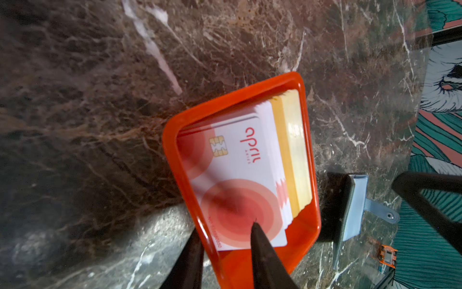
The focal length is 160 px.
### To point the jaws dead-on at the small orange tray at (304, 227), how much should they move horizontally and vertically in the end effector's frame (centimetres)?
Move the gripper 7.1 cm right and 4.2 cm down.

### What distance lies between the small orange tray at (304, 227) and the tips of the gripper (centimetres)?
8.9 cm from the fingertips.

